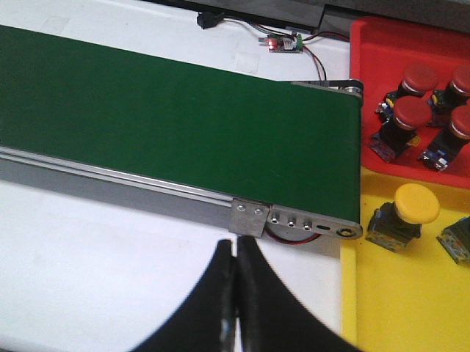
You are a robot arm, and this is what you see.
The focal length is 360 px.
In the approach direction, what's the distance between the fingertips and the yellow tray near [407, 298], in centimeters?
18.0
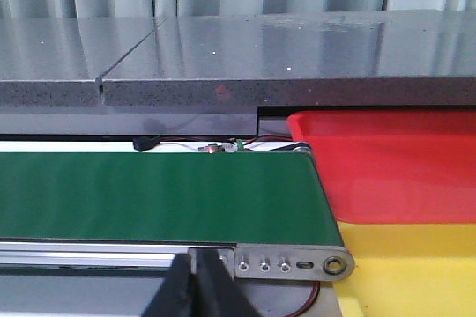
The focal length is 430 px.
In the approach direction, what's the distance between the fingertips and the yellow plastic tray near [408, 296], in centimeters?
19.2
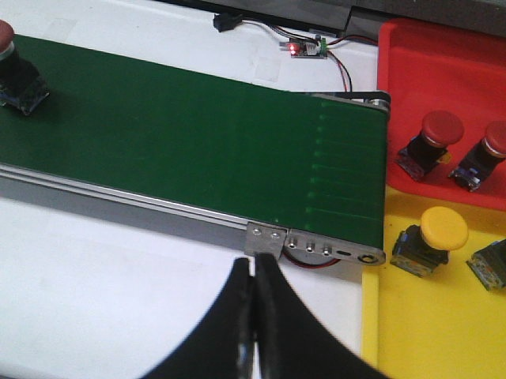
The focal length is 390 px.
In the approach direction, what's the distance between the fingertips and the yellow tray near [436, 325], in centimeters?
18.3
